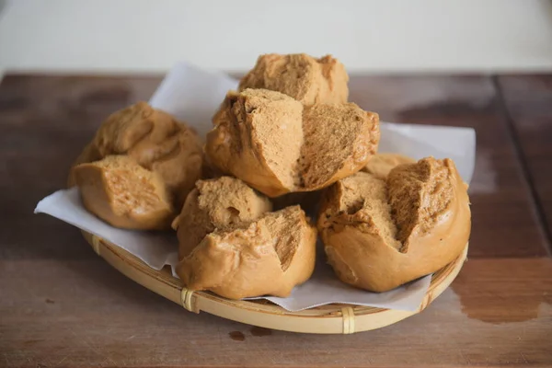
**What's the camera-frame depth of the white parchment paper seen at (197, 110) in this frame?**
23.1 inches

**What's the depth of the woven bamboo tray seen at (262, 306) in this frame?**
18.3 inches

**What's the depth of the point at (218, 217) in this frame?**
18.5 inches

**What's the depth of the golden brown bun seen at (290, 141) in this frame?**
18.9 inches

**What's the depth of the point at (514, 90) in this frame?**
25.8 inches

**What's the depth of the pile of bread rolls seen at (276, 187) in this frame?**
18.7 inches

